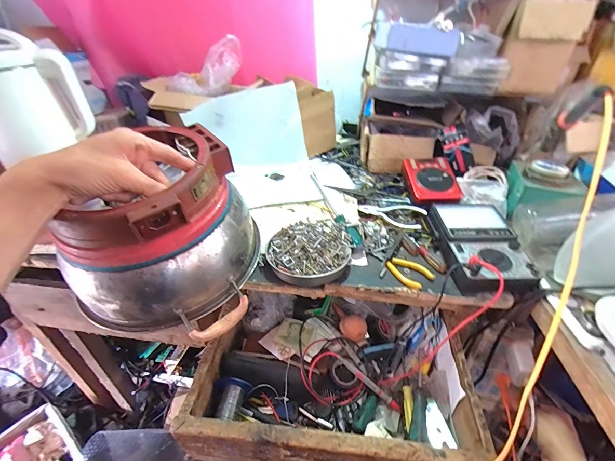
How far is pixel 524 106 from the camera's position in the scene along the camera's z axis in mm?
675

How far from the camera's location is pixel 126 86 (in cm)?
78.4

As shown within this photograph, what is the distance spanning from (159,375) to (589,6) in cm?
128.3

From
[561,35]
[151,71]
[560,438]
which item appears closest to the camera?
[560,438]

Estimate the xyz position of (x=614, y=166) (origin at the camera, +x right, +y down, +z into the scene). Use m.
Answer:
(0.617, -0.129, 0.608)

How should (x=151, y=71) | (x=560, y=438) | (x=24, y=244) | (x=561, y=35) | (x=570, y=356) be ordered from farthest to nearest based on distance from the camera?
(x=151, y=71) > (x=561, y=35) > (x=560, y=438) > (x=570, y=356) > (x=24, y=244)

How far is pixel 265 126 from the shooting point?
66.6 centimetres

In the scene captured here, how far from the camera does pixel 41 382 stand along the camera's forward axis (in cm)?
95.8

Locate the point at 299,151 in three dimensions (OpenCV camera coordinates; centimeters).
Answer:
(-1.9, -19.5, 74.5)

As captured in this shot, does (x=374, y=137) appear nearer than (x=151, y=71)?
Yes

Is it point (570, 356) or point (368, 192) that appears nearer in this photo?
point (570, 356)

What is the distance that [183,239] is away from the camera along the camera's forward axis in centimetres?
36.8

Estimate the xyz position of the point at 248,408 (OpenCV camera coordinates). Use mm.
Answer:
(-94, 283, 480)

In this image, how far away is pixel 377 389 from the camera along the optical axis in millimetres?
483

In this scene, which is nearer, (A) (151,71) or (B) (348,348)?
(B) (348,348)

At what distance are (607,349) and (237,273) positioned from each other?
471 millimetres

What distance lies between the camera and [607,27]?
1.988 ft

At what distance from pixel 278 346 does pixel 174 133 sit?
37.5 centimetres

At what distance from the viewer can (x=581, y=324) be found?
38.3cm

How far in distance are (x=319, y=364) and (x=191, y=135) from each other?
41.4cm

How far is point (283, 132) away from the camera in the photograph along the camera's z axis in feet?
2.24

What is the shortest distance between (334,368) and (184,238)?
1.110 ft

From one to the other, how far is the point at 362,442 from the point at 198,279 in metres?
0.29
